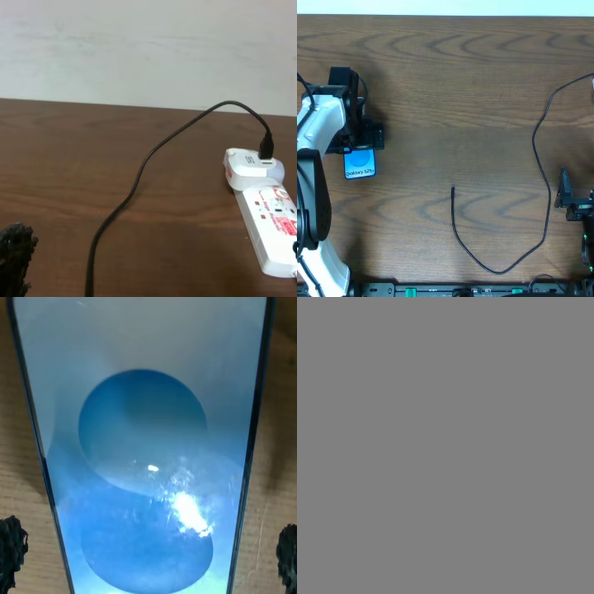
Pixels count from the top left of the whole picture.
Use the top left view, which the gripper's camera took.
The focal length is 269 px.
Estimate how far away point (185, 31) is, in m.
0.54
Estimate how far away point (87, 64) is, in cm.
57.5
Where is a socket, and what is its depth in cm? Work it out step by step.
Position in the image: (270, 219)
Edges: (246, 149), (295, 277)
Size in the image = sqrt((295 - 246)**2 + (277 - 149)**2) = 137 px
Actual size ~ 16.2 cm
Depth = focal length * actual size / size in the image = 269 * 16.2 / 137 = 31.8 cm
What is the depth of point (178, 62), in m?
0.57
